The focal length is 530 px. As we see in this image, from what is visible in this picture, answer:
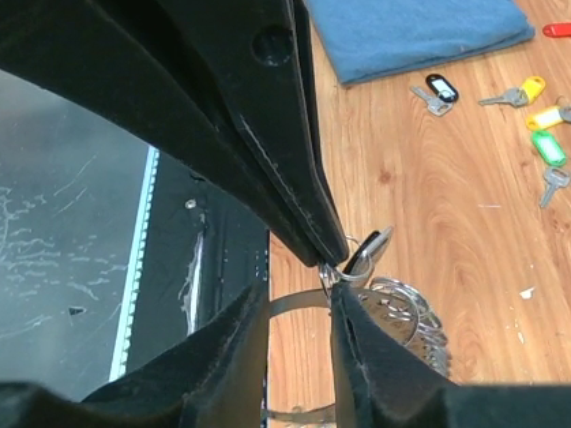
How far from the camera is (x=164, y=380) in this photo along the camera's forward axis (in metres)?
0.080

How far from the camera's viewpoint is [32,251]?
0.521 meters

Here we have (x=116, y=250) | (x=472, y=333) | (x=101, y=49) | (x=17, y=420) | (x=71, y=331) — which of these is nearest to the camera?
(x=17, y=420)

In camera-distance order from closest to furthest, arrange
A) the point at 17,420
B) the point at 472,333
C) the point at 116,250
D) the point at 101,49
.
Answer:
the point at 17,420, the point at 101,49, the point at 472,333, the point at 116,250

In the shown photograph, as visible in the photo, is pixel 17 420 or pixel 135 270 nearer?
pixel 17 420

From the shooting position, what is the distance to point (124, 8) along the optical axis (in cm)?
8.8

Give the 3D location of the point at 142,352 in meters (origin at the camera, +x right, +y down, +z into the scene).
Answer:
(-0.120, 0.117, 0.454)

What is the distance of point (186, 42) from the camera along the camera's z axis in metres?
0.102

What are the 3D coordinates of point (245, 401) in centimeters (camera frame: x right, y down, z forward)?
(-0.8, 4.0, 11.4)

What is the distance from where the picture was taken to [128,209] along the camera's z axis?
0.538 metres

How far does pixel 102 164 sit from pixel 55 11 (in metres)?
0.521

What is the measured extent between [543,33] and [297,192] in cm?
61.8

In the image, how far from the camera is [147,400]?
0.070 m

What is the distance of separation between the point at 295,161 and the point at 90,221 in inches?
17.77

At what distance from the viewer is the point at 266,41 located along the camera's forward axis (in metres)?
0.101

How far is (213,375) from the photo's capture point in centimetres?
8.4

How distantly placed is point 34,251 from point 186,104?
473 mm

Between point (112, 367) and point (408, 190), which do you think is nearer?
point (112, 367)

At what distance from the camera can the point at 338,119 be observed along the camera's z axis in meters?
0.579

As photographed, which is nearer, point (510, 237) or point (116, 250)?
point (510, 237)

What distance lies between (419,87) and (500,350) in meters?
0.308

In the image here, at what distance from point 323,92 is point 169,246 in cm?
24.7

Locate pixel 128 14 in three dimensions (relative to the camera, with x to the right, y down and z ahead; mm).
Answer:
(-26, -33, 89)
